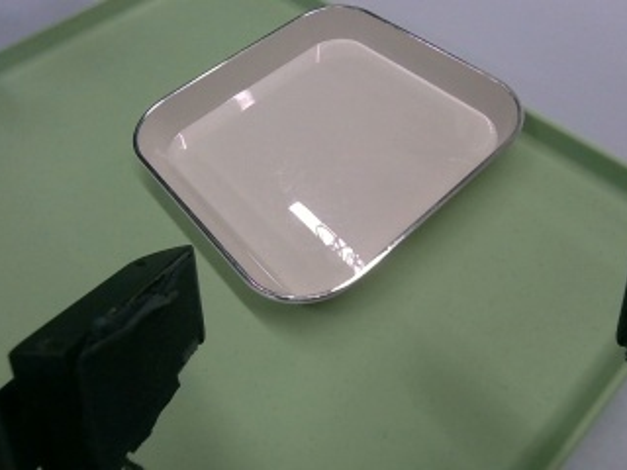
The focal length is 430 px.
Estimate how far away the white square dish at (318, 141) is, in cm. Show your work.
Physical size ~ 15.1 cm
Edge pixels: (208, 234), (428, 43)
Apparent size = sqrt((428 - 208)**2 + (234 - 43)**2) = 291 px
Depth = focal length * physical size / apparent size = 430 * 15.1 / 291 = 22.3 cm
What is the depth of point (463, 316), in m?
0.17
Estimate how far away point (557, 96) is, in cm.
22.7
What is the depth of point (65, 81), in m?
0.27
